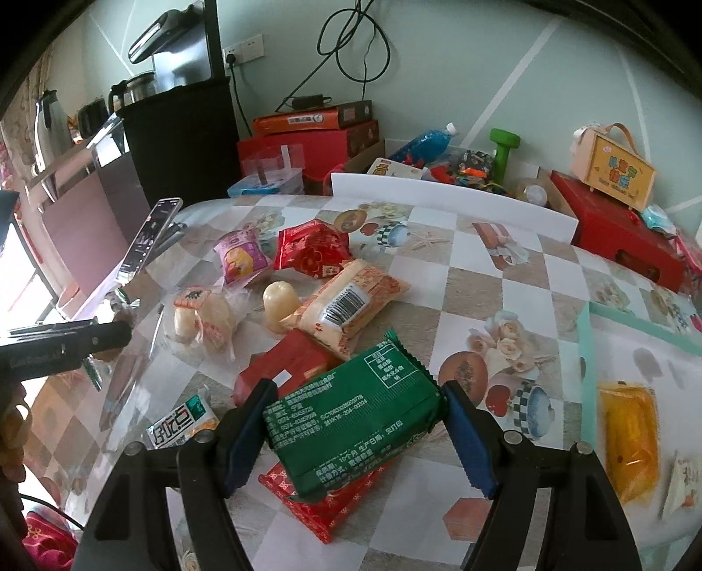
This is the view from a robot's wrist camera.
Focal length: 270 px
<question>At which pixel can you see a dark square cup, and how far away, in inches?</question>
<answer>No dark square cup visible.</answer>
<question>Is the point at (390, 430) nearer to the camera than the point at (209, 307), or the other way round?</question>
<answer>The point at (390, 430).</answer>
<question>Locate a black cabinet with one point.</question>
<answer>(180, 141)</answer>
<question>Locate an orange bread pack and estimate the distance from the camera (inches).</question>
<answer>(349, 303), 7.8 inches</answer>
